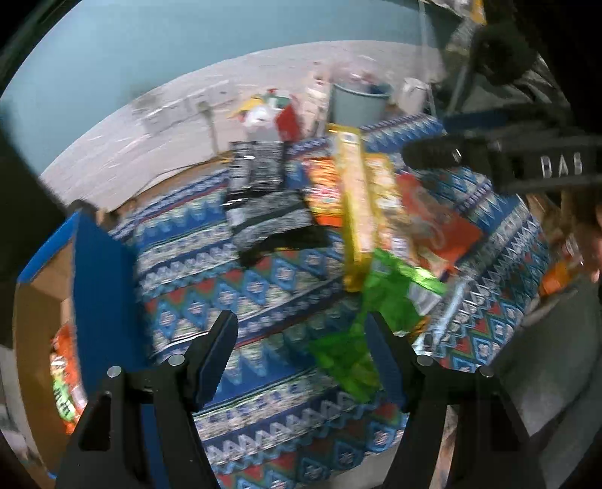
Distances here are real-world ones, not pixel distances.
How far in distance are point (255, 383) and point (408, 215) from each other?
0.832 feet

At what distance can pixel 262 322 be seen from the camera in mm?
232

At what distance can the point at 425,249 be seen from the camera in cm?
24.6

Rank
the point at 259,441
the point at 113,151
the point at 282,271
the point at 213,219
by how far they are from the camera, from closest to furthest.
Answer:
the point at 259,441
the point at 282,271
the point at 213,219
the point at 113,151

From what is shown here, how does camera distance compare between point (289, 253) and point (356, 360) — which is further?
point (289, 253)

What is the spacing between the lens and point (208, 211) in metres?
0.292

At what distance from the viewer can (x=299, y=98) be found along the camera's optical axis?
30.35 inches

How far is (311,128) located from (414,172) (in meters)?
0.604

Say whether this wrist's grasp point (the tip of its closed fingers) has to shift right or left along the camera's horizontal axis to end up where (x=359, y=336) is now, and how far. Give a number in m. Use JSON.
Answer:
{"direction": "right", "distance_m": 0.049}

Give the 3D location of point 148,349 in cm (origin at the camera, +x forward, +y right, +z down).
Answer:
(20.6, -17.3, 11.0)

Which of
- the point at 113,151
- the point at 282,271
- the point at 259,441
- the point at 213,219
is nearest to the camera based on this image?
the point at 259,441

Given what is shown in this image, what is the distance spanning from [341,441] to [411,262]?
0.196 meters

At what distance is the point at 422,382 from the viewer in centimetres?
6.2

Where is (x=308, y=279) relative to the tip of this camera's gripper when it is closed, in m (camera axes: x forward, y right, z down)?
(0.128, 0.010, -0.005)

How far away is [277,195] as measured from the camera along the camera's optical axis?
0.883 feet

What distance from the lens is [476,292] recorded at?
22.7cm

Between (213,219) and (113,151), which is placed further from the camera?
(113,151)

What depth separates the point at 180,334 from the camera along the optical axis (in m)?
0.210

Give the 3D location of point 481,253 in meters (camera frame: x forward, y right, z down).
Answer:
(0.259, 0.264, 0.000)

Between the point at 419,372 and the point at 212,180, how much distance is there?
324 millimetres

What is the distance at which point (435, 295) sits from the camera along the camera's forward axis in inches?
7.18

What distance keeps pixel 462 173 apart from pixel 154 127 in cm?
91.0

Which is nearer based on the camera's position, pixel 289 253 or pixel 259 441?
pixel 259 441

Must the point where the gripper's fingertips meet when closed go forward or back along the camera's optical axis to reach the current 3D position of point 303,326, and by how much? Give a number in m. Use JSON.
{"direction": "forward", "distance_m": 0.102}

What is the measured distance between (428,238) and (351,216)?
102mm

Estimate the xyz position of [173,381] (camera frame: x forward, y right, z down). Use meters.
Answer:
(0.060, -0.042, 0.043)

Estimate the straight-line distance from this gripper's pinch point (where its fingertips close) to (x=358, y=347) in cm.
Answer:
7.5
